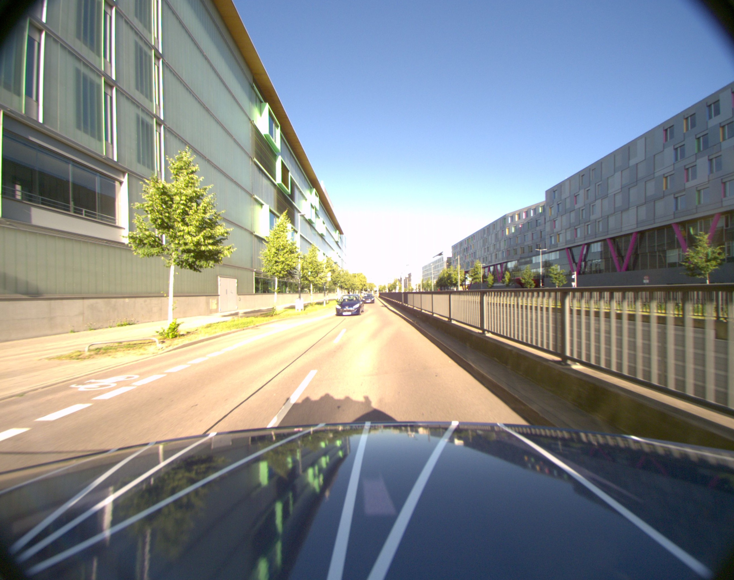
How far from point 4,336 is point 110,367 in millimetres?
5149

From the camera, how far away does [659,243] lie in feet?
140

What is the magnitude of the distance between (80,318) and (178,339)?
4457mm

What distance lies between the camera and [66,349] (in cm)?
788

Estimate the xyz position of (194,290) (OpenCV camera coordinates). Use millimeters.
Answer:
(-11281, -134, 16773)

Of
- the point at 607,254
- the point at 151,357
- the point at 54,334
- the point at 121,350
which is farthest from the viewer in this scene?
the point at 607,254

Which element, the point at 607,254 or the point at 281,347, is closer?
the point at 281,347

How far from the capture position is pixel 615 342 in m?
10.9

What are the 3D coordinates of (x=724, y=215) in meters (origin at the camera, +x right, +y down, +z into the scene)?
(47.68, -10.36, 34.48)

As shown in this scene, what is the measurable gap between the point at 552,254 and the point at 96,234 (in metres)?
82.3

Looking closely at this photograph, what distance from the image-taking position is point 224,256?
391 inches

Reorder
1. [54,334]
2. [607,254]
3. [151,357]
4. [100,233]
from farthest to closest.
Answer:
1. [607,254]
2. [100,233]
3. [54,334]
4. [151,357]

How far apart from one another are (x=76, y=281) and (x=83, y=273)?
431 millimetres

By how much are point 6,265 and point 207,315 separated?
9.97 metres

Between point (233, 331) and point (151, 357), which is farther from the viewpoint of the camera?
point (233, 331)

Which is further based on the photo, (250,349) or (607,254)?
(607,254)

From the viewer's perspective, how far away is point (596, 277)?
175 ft

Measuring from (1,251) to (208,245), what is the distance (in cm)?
596

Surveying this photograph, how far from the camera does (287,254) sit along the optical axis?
1724 cm

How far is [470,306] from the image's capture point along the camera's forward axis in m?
6.36

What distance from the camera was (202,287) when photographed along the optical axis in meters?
17.5

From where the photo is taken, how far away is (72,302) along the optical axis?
9.84 metres

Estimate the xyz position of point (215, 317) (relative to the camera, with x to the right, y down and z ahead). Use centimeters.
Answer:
(-1002, 162, 1693)
